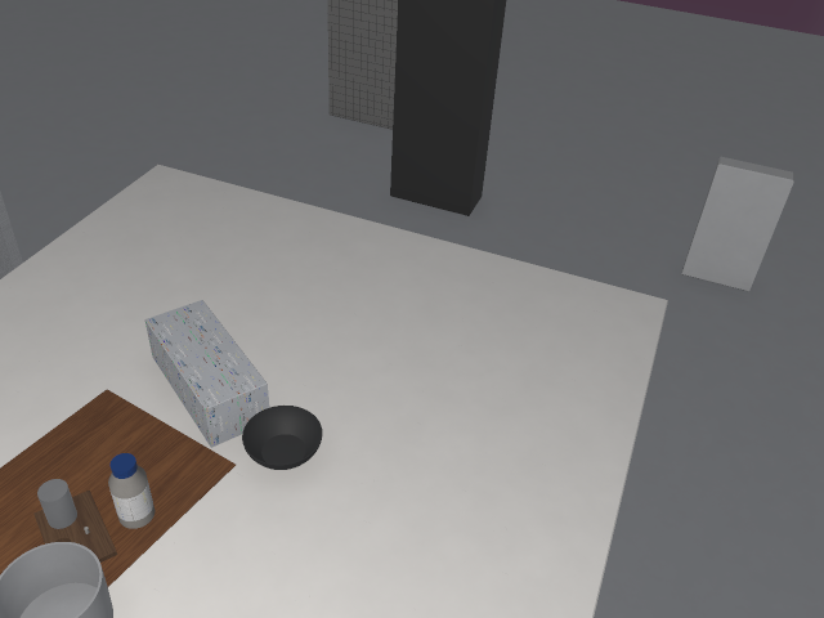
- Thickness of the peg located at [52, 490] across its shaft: 1.4 inches
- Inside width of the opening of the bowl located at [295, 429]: 4.3 inches
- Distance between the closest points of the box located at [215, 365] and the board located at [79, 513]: 6.5 inches
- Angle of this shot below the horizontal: 39°
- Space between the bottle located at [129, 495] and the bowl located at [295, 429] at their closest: 5.2 inches
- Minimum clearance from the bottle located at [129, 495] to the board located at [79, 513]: 0.7 inches
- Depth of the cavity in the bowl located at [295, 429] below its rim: 1.4 inches
